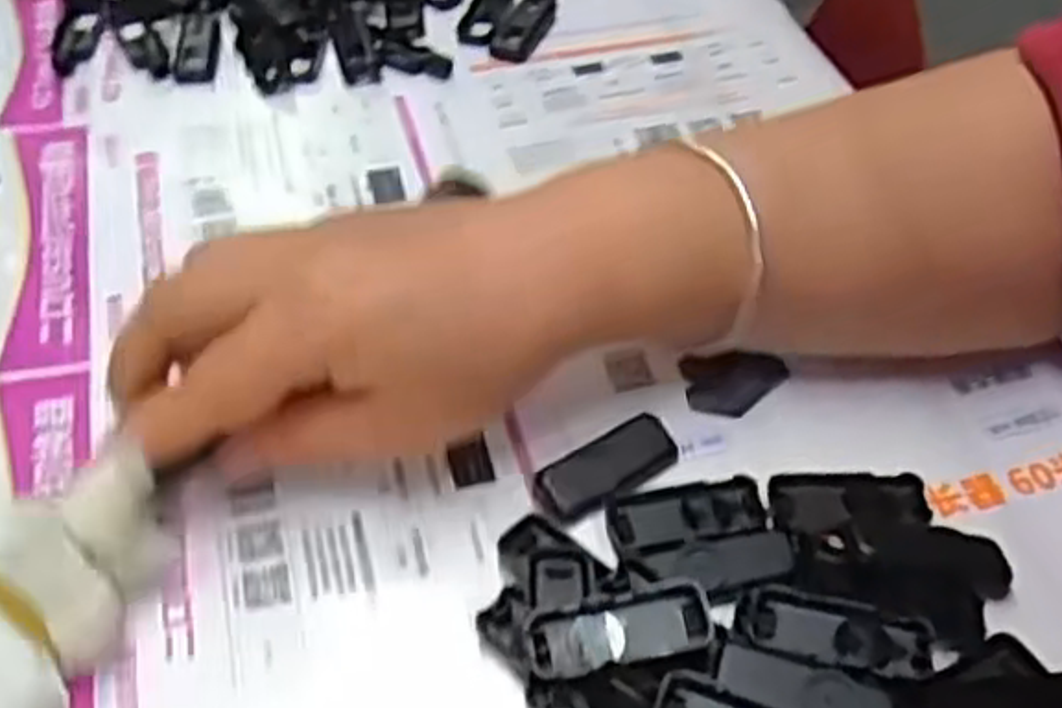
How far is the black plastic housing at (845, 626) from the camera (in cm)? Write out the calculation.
Edges: (736, 610), (934, 655)
Real size ~ 5.3 cm
Apparent size = sqrt((934 - 736)**2 + (655 - 610)**2) = 203 px
Focal length ~ 1160 px
Distance from the camera = focal length * real size / apparent size = 1160 * 5.3 / 203 = 30.3 cm
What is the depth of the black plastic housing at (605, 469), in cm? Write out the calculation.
Edges: (540, 506), (670, 433)
Real size ~ 4.4 cm
Apparent size = sqrt((670 - 540)**2 + (506 - 433)**2) = 149 px
Distance from the camera = focal length * real size / apparent size = 1160 * 4.4 / 149 = 34.3 cm
